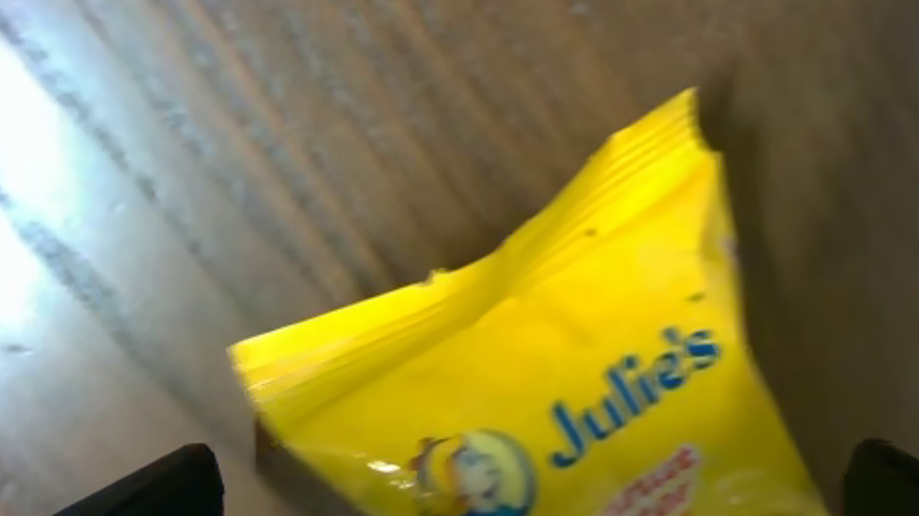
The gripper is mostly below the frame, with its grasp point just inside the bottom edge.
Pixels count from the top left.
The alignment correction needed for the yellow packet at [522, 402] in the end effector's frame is 0 mm right and 25 mm up.
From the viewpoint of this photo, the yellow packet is 74 mm away.
